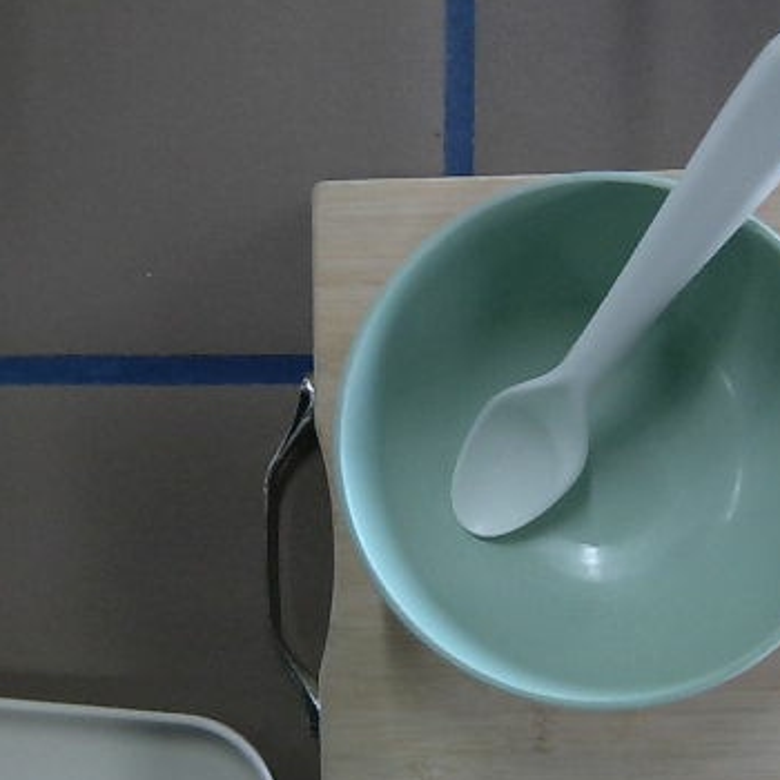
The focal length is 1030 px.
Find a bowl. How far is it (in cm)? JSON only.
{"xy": [707, 560], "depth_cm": 29.2}
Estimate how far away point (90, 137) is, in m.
0.353
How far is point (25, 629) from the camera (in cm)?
35.0
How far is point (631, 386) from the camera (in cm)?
30.8
